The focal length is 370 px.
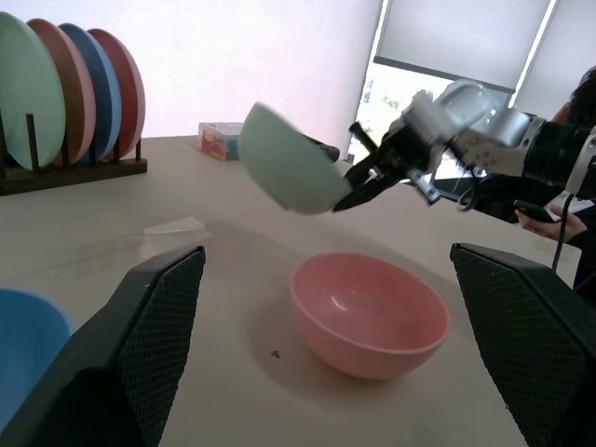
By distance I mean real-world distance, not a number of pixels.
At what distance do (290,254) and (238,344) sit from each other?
15.8 centimetres

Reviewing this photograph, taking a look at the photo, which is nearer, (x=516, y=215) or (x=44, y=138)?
(x=44, y=138)

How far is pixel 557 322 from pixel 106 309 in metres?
0.080

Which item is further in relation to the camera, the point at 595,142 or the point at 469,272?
the point at 595,142

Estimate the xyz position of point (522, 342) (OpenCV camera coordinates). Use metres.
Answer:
(0.044, 0.023, 0.071)

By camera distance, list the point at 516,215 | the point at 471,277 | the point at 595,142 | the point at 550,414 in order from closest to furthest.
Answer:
the point at 550,414
the point at 471,277
the point at 595,142
the point at 516,215

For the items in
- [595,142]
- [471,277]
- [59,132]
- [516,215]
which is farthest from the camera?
[516,215]

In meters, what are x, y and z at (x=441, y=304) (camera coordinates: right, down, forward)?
(0.119, 0.064, 0.304)

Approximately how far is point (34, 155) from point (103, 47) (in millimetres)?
180

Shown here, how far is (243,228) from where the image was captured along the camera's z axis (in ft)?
1.585

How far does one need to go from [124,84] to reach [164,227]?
9.19 inches

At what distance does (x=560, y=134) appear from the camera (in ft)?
1.135

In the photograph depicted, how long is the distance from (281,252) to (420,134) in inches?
7.93

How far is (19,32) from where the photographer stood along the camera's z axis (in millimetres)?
449

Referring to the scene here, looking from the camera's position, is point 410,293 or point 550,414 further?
point 410,293

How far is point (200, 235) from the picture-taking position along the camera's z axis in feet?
1.474

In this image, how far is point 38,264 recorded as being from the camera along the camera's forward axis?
350 millimetres

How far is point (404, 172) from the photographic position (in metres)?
0.371

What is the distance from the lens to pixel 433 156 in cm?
36.0

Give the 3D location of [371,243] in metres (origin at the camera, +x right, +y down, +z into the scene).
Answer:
(0.099, 0.023, 0.504)

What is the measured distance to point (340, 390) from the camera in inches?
10.61

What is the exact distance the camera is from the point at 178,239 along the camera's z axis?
1.410 feet
